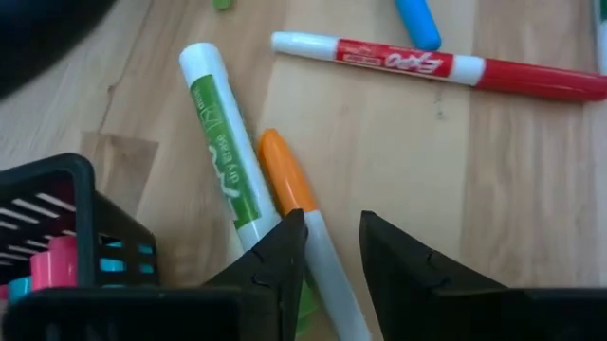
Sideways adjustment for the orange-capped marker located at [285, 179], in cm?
Best guess: 1.8 cm to the left.
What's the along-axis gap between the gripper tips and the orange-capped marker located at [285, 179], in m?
About 0.010 m.
